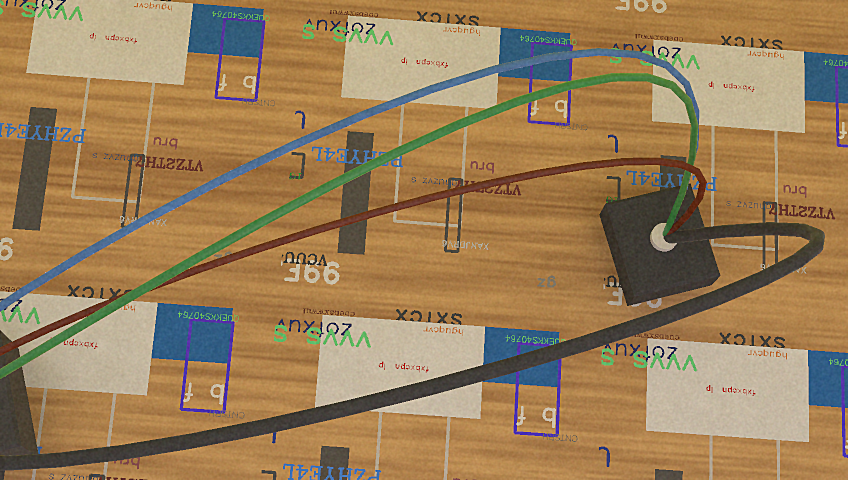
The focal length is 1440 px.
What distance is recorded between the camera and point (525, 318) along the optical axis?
0.851 metres

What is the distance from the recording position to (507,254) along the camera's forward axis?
0.862m

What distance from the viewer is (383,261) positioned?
33.72 inches

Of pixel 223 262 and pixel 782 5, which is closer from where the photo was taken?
pixel 223 262

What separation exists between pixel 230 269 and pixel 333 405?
231 millimetres

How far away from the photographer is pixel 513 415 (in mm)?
835

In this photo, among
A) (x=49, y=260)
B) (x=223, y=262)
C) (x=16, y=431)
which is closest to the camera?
(x=223, y=262)

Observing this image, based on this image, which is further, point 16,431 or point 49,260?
point 49,260

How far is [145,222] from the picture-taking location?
1.995 ft

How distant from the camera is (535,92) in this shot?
0.596 metres

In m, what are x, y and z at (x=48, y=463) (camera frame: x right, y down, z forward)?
(-0.177, 0.105, 0.679)

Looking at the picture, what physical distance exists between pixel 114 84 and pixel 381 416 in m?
0.261

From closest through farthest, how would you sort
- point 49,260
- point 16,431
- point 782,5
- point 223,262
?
point 223,262, point 16,431, point 49,260, point 782,5

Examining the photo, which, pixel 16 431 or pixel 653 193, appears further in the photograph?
pixel 653 193

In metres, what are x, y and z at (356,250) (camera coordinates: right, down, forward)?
(-0.040, 0.006, 0.858)

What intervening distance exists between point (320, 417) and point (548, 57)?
7.59 inches

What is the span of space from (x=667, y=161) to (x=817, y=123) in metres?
0.208

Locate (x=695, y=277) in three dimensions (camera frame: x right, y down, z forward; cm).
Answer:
(15.7, 2.2, 83.6)

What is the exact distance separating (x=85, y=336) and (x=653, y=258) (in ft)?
1.091

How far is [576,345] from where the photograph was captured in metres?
0.629

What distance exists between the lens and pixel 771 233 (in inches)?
29.81

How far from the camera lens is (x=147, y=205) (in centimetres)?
85.9

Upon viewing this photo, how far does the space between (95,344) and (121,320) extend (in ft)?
0.066
